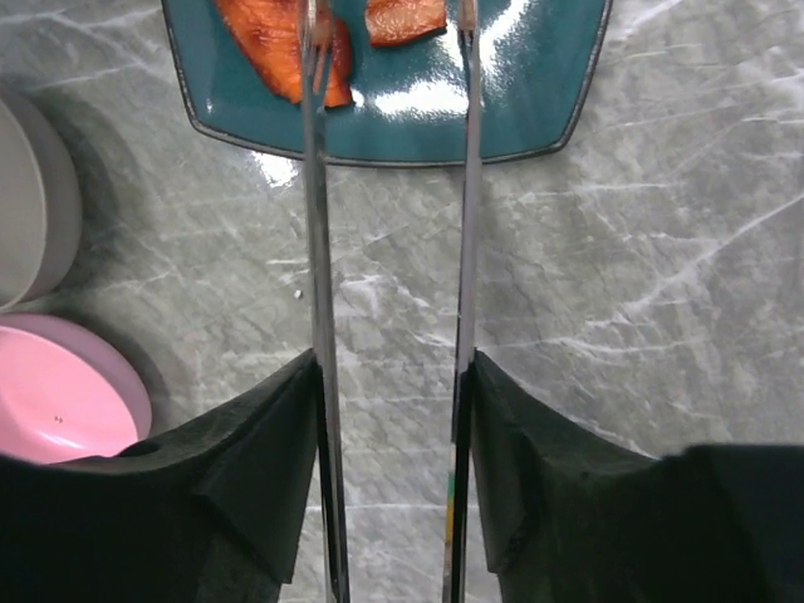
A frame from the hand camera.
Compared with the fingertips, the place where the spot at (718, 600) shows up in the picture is lower.
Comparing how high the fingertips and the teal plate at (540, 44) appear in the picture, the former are lower.
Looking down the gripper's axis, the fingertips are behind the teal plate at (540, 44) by 0.130 m.
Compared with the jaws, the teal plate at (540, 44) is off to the right.
